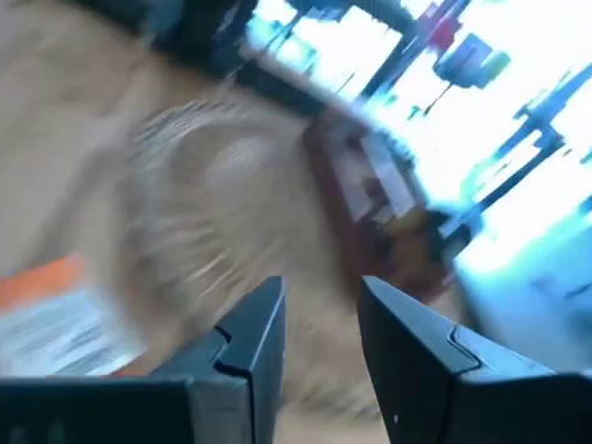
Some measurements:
<question>What translation, sideways and vertical only, points the jaws at the orange sachet at (37, 313)? A rough figure will do.</question>
<answer>15 cm to the left and 7 cm down, roughly.</answer>
<question>How far forward must the end effector still travel before its fingertips draw level with the orange sachet at (37, 313)? A rough figure will do.</question>
<answer>10 cm or so.</answer>
